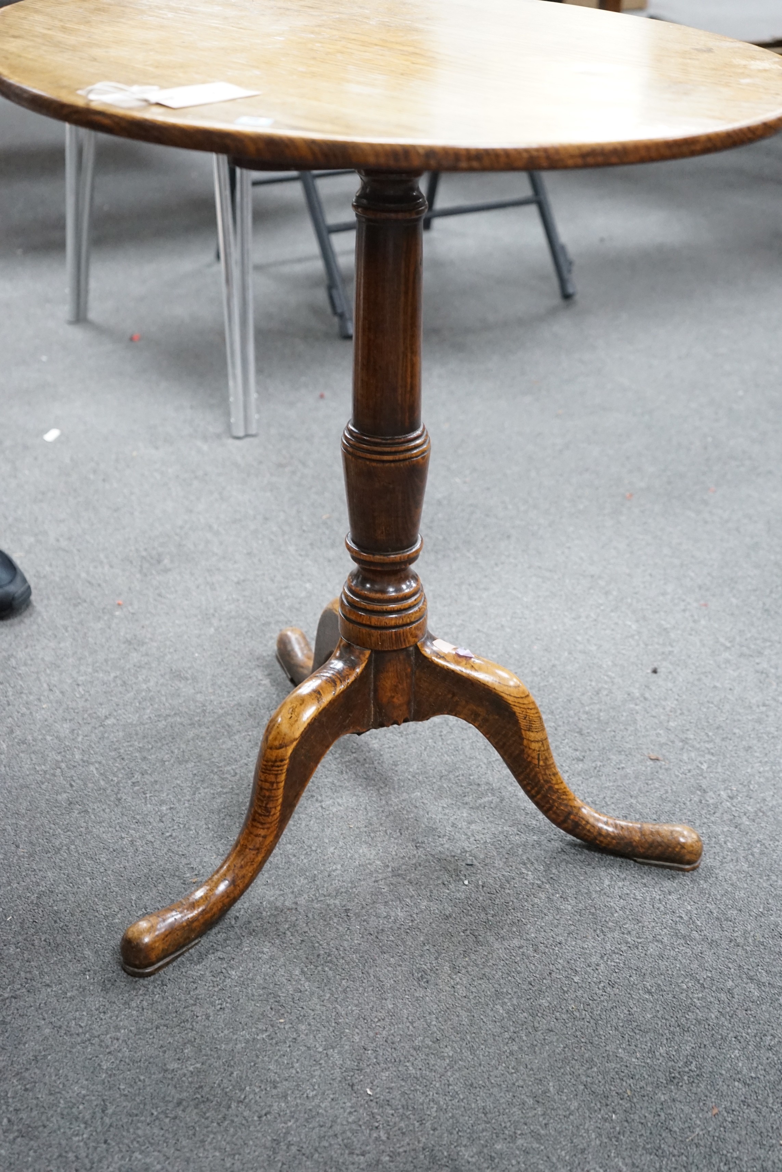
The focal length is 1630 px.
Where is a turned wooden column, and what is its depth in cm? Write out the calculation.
Location: (385, 417)
Endpoints: (381, 649), (392, 175)
Apparent span = √((392 − 381)² + (649 − 175)²) = 474 px
Real span ≈ 37.0 cm
Depth = focal length × real span / apparent span = 1630 × 37.0 / 474 = 127.2 cm
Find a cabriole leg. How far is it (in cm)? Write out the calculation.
Location: (266, 810)
Endpoints: (147, 974), (365, 650)
Apparent span = √((365 − 147)² + (974 − 650)²) = 391 px
Real span ≈ 31.1 cm
Depth = focal length × real span / apparent span = 1630 × 31.1 / 391 = 129.6 cm
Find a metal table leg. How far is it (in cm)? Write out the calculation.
Location: (237, 291)
Endpoints: (223, 155), (244, 434)
Apparent span = √((244 − 223)² + (434 − 155)²) = 280 px
Real span ≈ 34.2 cm
Depth = focal length × real span / apparent span = 1630 × 34.2 / 280 = 199.1 cm
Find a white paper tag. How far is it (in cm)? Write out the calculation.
Location: (163, 95)
Endpoints: (81, 95), (259, 90)
Apparent span = √((259 − 81)² + (95 − 90)²) = 178 px
Real span ≈ 11.9 cm
Depth = focal length × real span / apparent span = 1630 × 11.9 / 178 = 109.0 cm
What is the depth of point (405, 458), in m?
1.27
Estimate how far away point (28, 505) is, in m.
1.92
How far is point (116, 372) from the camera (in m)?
2.29
